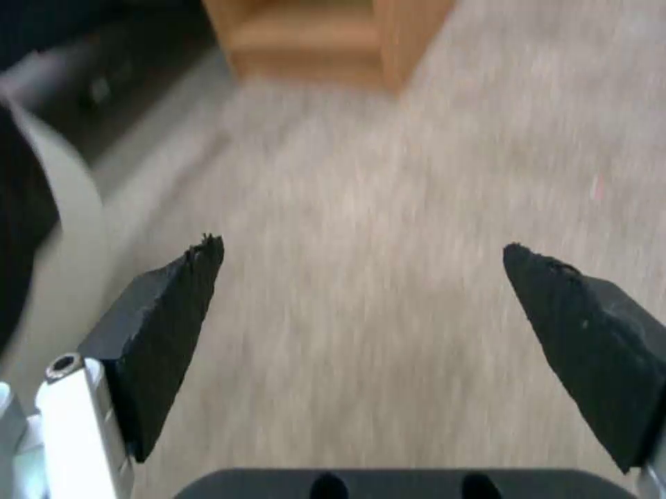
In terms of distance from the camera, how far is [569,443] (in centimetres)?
23.5

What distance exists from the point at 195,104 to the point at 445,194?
0.615 metres

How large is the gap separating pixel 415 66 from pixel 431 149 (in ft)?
0.550

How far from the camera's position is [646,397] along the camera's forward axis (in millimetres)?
68

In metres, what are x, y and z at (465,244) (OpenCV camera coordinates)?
(0.137, -0.005, 0.348)

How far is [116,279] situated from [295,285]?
312 mm

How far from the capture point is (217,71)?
32.74 inches

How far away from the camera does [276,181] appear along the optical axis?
512mm

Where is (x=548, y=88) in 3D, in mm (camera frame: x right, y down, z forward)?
(279, -159, 433)

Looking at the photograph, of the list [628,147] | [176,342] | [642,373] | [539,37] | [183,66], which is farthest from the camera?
[183,66]

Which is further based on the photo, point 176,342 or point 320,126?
point 320,126

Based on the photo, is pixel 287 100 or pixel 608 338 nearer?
pixel 608 338

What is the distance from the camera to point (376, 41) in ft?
1.602

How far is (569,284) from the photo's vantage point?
88 millimetres

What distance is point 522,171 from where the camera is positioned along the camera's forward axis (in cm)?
37.4

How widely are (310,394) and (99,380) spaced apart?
0.263 m

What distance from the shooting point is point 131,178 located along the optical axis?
668mm

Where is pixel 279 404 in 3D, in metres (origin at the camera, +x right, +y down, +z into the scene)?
(-0.051, 0.109, 0.320)

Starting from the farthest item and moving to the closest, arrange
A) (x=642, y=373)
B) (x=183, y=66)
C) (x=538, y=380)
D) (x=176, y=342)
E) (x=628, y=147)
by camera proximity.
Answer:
(x=183, y=66) → (x=628, y=147) → (x=538, y=380) → (x=176, y=342) → (x=642, y=373)

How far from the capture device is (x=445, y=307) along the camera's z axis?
1.045ft

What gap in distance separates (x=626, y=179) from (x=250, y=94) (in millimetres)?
625

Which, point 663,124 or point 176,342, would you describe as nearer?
point 176,342

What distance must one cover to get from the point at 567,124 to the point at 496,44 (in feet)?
0.614
